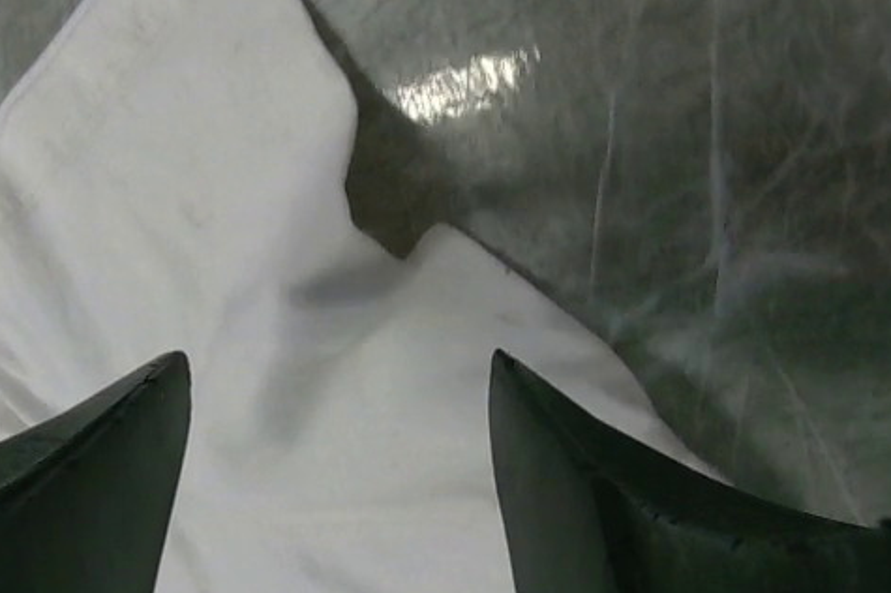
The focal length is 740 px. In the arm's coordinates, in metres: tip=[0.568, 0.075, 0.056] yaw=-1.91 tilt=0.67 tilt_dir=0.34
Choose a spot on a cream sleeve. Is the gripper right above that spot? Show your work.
Cream sleeve: pixel (216, 209)
Spot straight below the gripper: (407, 308)
Gap right in the image ≈ -0.054 m
Gap up in the image ≈ 0.018 m
Image right, in the arm's axes = (cos(yaw), sin(yaw)) = (cos(-1.91), sin(-1.91)) = (-0.333, -0.943)
Image up, in the arm's axes = (-sin(yaw), cos(yaw)) = (0.943, -0.333)
Move = gap right × image right + gap up × image up = -0.054 × (-0.333, -0.943) + 0.018 × (0.943, -0.333) = (0.035, 0.045) m
Target = tip + move = (0.568, 0.075) + (0.035, 0.045) = (0.603, 0.120) m
Length of the move = √(0.035² + 0.045²) = 0.057 m
Lined up (within 0.02 m)? 0.057 ≥ 0.02, so no
